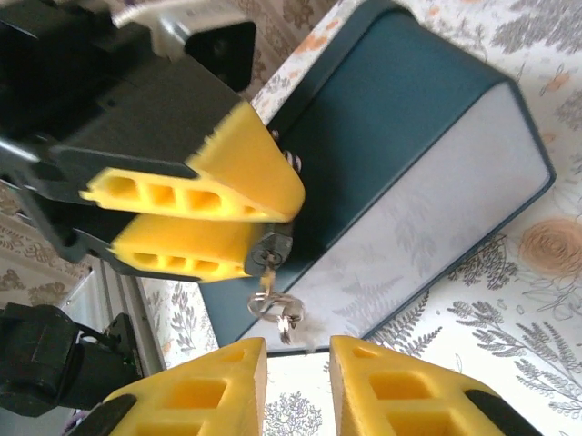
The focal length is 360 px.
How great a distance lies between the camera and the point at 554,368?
0.192 metres

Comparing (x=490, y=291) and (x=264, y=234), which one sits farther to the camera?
(x=490, y=291)

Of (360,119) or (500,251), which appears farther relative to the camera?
(500,251)

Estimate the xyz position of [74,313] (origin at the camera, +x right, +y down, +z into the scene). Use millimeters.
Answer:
(-373, 163, 596)

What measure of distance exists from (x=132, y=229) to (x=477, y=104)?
0.135m

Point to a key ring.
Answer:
[277, 310]

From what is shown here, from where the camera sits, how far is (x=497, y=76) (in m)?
0.122

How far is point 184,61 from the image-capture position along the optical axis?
0.125m

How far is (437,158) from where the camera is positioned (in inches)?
5.28

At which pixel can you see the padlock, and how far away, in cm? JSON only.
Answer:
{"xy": [274, 248], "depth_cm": 12.5}

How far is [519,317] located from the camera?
213 mm

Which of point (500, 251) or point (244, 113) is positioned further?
point (500, 251)

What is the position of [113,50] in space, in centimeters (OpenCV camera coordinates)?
(-6.1, -5.6, 11.8)

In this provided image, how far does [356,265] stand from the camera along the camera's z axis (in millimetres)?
168

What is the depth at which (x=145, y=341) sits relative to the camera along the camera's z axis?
0.429 m

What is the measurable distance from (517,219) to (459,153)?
141 millimetres

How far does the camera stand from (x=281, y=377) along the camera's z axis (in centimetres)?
29.2

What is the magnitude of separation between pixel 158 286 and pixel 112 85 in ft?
1.327

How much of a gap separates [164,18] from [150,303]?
1.309 feet
